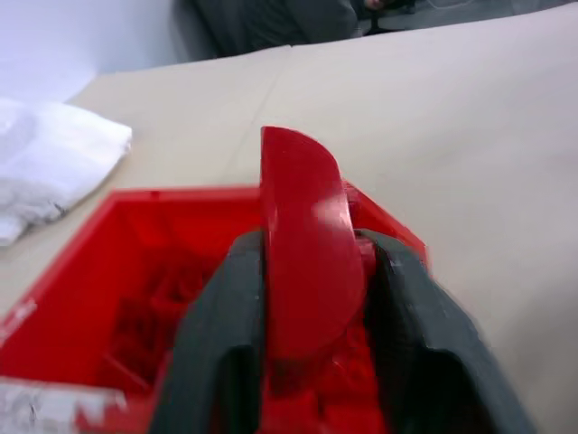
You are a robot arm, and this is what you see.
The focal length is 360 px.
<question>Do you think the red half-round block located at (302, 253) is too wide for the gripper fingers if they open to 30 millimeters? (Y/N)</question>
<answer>N.</answer>
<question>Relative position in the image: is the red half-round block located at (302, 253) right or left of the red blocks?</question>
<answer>Right.</answer>
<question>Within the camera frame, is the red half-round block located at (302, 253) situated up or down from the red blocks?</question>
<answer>Up.</answer>
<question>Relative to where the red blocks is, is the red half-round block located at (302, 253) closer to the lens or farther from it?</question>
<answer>Closer.</answer>
